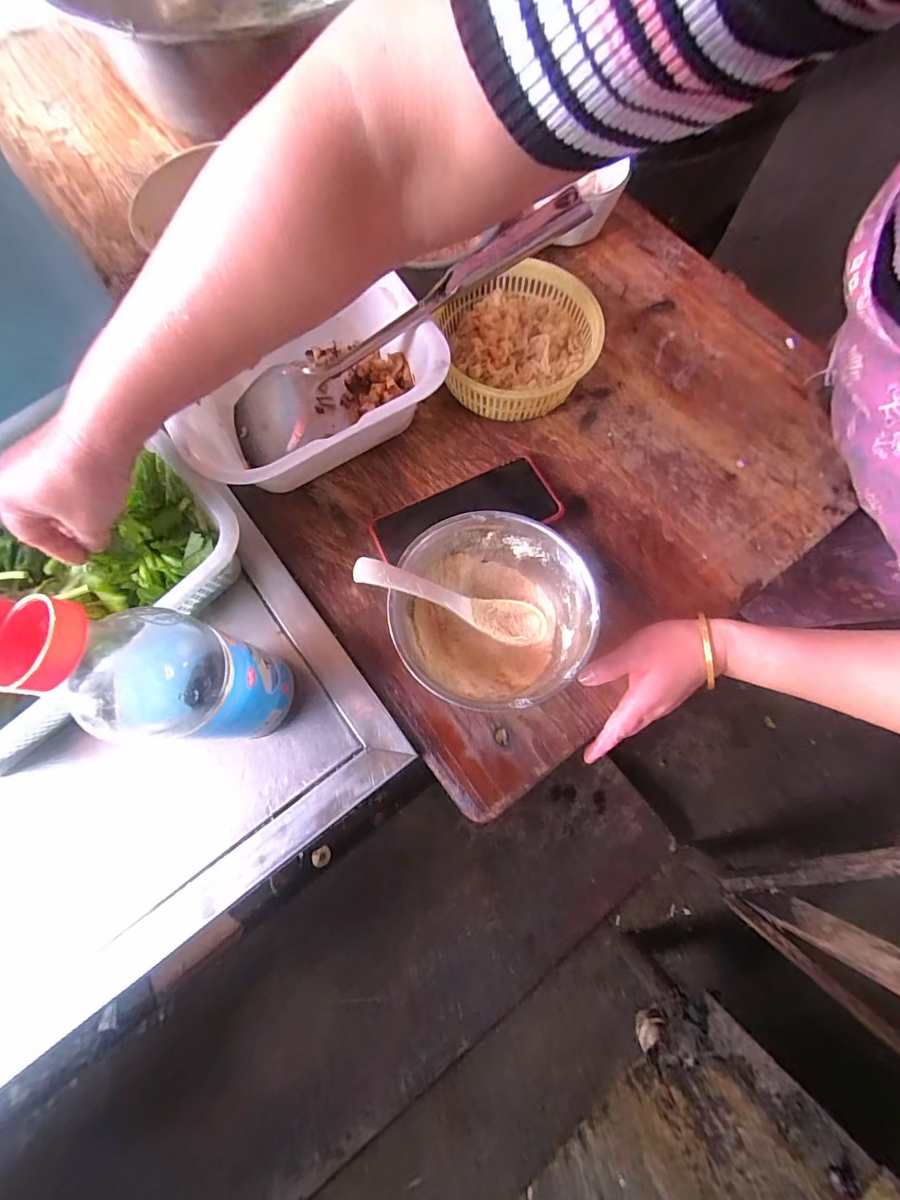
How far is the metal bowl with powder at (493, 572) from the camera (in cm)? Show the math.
Opposite edges: (387, 611), (601, 611)
Physical size parallel to the image plane ≈ 16.6 cm
Size in pixels = 601 - 387 = 214 px
Focal length ≈ 450 px
Distance = focal length * physical size / size in pixels = 450 * 16.6 / 214 = 34.9 cm
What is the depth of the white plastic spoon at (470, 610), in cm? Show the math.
Opposite edges: (352, 576), (548, 632)
Physical size parallel to the image plane ≈ 15.5 cm
Size in pixels = sqrt((548 - 352)^2 + (632 - 576)^2) = 204 px
Distance = focal length * physical size / size in pixels = 450 * 15.5 / 204 = 34.2 cm
